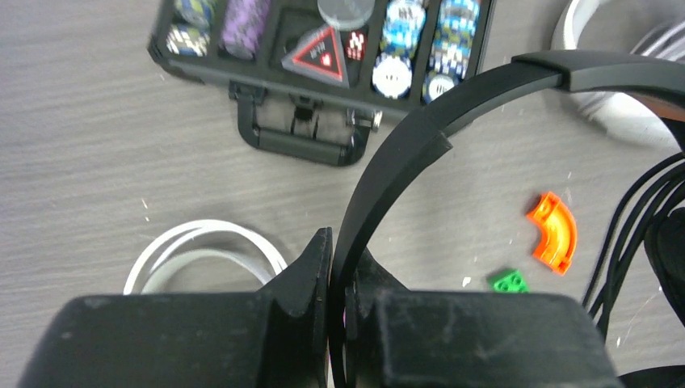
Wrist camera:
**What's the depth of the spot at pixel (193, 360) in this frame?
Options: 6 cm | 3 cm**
3 cm

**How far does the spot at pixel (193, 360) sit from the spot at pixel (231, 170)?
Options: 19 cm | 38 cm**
38 cm

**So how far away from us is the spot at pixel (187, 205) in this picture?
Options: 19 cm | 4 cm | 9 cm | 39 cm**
39 cm

